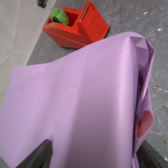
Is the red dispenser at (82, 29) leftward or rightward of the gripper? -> Left.
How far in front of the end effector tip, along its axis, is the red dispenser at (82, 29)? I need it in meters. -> 0.15m.
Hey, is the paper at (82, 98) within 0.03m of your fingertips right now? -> No.
